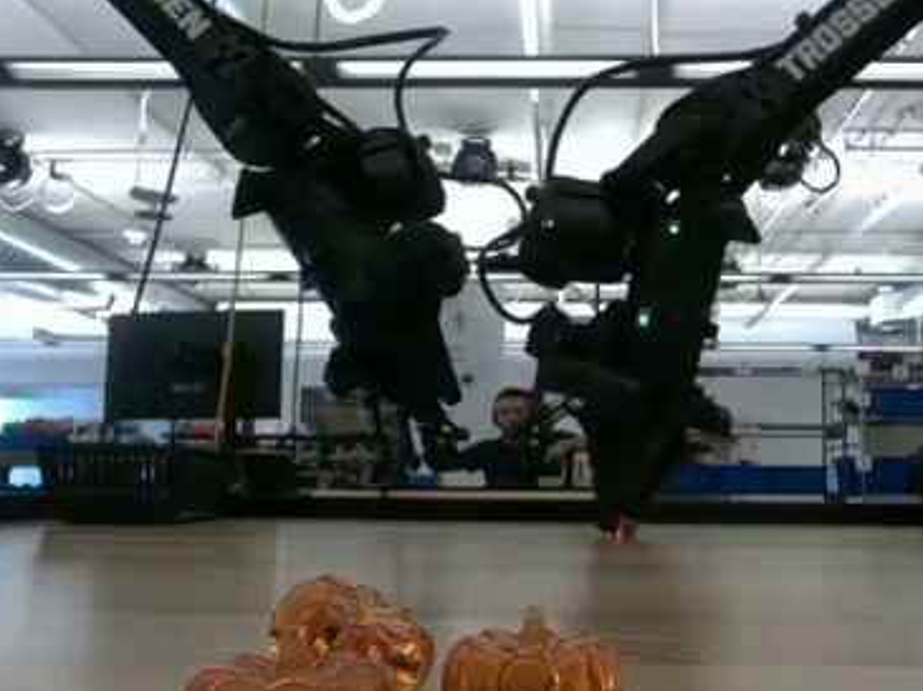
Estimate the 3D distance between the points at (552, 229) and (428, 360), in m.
0.120
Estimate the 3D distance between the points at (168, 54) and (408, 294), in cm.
23.2
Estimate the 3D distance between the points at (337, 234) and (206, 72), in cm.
13.2
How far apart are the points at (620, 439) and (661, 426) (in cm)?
4.7
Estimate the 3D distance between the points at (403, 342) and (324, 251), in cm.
8.9
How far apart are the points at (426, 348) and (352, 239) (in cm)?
9.5
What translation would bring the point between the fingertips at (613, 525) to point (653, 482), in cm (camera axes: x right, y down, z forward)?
2.7, -2.8, 0.3
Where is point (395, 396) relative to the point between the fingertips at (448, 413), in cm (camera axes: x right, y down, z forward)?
-4.0, -1.2, 1.5
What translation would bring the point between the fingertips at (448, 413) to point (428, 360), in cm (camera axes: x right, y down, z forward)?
-1.0, -3.6, -2.6
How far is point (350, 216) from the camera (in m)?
0.582
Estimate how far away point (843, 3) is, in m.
0.501
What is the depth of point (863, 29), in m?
0.494
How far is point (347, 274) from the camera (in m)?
0.564
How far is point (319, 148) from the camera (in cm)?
60.8
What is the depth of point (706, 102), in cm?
51.4
